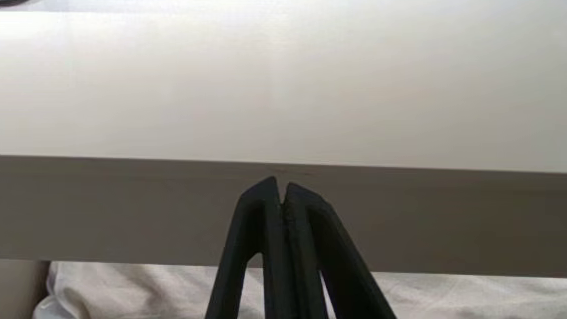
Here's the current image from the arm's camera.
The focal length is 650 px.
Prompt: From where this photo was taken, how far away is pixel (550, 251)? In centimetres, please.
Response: 45.7 centimetres

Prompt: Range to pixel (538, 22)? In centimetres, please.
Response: 59.0 centimetres

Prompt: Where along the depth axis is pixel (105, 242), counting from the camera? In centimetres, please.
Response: 44.7 centimetres

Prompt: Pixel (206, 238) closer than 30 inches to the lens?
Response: yes

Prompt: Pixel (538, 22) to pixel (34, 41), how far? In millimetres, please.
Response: 423 millimetres

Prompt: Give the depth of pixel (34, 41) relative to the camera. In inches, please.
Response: 20.6 inches

